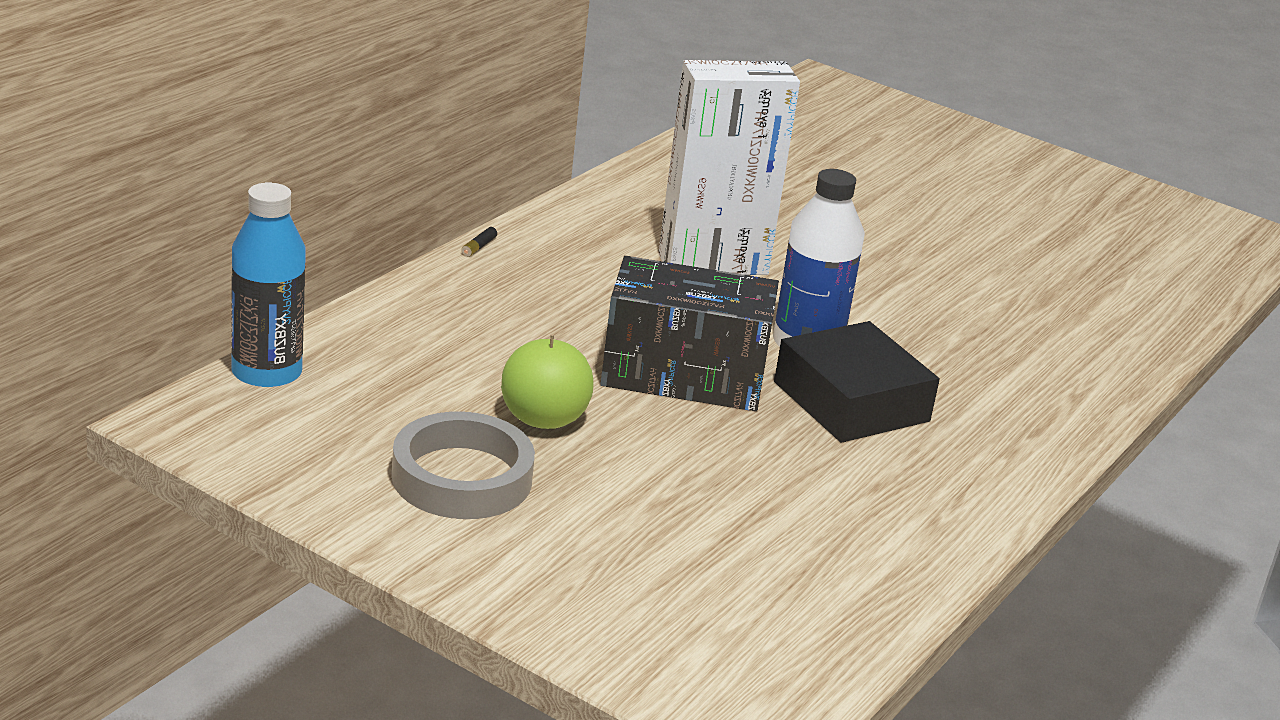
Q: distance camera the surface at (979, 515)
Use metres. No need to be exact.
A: roughly 1.4 meters
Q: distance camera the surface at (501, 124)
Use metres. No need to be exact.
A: roughly 2.2 meters
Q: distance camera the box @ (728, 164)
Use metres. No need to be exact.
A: roughly 1.6 meters
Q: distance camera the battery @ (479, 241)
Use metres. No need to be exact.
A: roughly 1.7 meters
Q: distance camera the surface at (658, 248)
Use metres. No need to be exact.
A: roughly 1.7 meters
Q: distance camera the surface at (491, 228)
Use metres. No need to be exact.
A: roughly 1.7 meters
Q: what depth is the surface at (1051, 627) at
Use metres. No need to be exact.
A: roughly 2.3 meters
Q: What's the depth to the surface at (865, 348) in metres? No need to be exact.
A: roughly 1.5 meters
